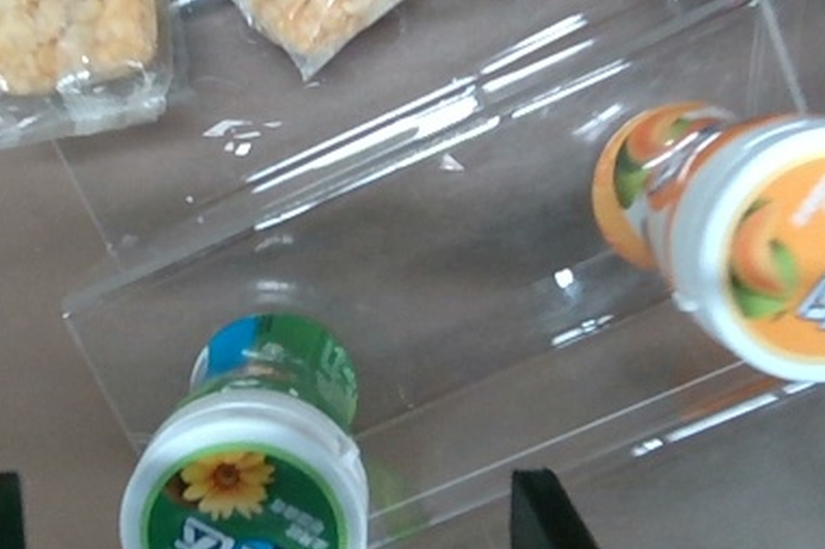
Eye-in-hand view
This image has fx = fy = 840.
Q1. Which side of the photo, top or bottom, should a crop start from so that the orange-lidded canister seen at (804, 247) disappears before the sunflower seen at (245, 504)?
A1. top

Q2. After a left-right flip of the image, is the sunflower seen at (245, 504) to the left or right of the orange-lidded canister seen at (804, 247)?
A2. right

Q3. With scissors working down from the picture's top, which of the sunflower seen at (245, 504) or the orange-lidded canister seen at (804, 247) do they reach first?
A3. the orange-lidded canister

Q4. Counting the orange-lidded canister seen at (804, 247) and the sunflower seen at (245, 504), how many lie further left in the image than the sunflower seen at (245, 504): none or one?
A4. none

